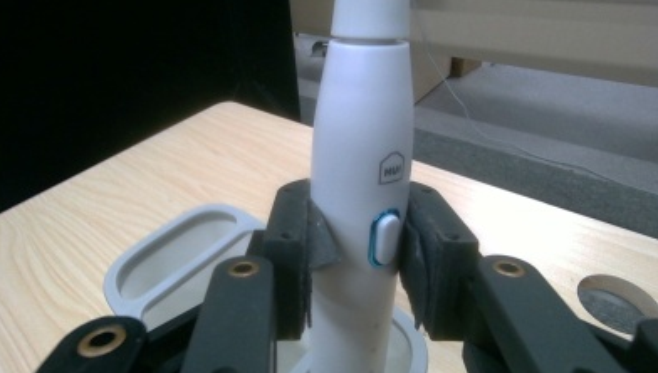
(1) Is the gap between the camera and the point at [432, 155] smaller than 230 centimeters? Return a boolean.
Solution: True
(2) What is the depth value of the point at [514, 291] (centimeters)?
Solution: 6.4 centimeters.
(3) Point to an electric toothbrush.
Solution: [360, 175]
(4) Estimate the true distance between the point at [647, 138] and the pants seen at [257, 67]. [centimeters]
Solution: I can't see the pants here.
